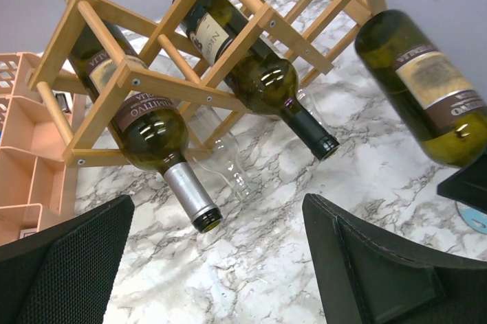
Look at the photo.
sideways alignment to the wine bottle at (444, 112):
23.1cm right
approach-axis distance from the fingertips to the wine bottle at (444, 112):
15.5cm
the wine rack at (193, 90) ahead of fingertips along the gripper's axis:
17.7cm
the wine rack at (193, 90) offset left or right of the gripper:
3.1cm left
